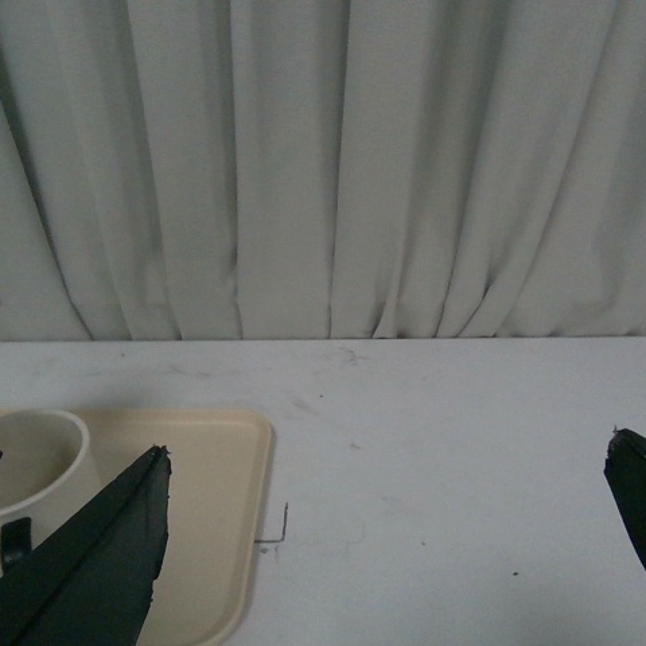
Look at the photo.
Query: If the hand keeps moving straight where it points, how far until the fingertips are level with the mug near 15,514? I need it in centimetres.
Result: Looks like 13.0 centimetres.
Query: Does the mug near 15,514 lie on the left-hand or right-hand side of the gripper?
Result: Pretty sure it's left.
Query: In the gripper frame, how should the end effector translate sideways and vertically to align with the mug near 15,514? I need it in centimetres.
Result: Move the gripper 18.1 centimetres to the left and 17.1 centimetres down.
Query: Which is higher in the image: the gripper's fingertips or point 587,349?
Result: In the image, point 587,349 appears higher than the gripper's fingertips.
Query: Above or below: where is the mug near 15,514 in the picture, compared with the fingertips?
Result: The mug near 15,514 appears below the fingertips in the picture.
